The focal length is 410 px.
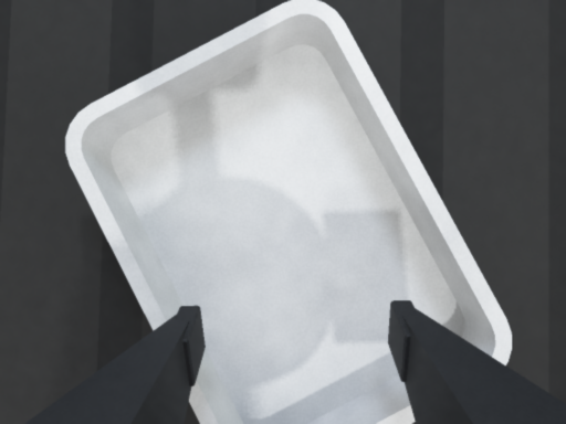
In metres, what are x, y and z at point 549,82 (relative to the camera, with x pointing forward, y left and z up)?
(0.162, -0.107, 0.052)

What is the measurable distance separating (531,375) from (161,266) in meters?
0.15

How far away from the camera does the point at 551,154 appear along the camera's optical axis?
0.528ft

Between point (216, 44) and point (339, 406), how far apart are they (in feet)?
0.46

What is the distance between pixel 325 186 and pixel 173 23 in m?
0.09

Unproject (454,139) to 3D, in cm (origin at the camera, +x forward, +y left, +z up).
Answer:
(16.2, -6.8, 2.9)

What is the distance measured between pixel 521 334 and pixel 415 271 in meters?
0.05

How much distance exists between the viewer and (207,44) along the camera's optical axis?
0.14m

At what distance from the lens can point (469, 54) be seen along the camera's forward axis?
6.42 inches

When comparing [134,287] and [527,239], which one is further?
[527,239]

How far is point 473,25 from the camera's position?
0.536 ft

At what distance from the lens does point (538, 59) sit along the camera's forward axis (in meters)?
0.16

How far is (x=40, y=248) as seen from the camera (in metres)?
0.16

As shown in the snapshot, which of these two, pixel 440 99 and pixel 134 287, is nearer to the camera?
pixel 134 287

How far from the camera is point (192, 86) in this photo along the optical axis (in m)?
0.15

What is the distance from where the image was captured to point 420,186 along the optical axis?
0.443 feet
